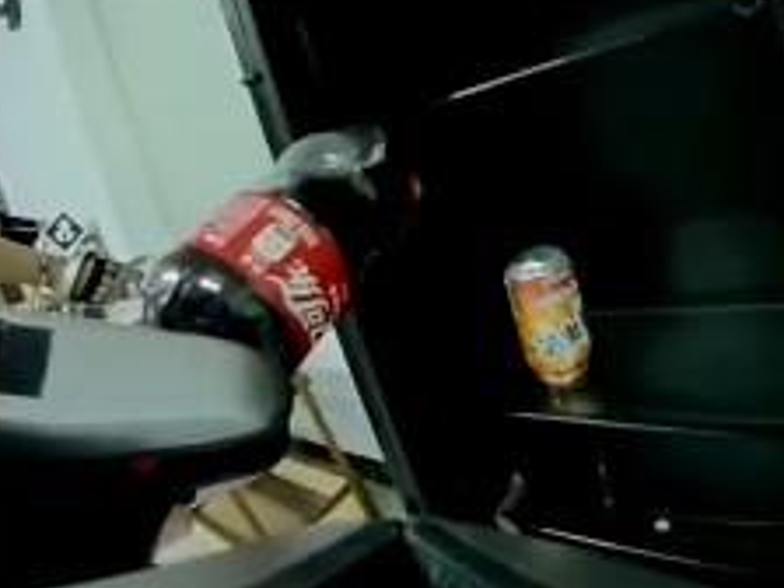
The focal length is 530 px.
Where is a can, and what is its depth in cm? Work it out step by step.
Pixel: (540, 281)
Endpoints: (533, 251), (566, 383)
Size in the image = √((566 − 533)² + (383 − 251)²) = 136 px
True size ≈ 12.6 cm
Depth = focal length × true size / size in the image = 530 × 12.6 / 136 = 49.1 cm
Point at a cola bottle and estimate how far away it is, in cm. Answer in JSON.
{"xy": [267, 274], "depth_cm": 15.9}
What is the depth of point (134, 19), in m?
1.622
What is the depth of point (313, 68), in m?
0.394
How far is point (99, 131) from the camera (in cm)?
185.1
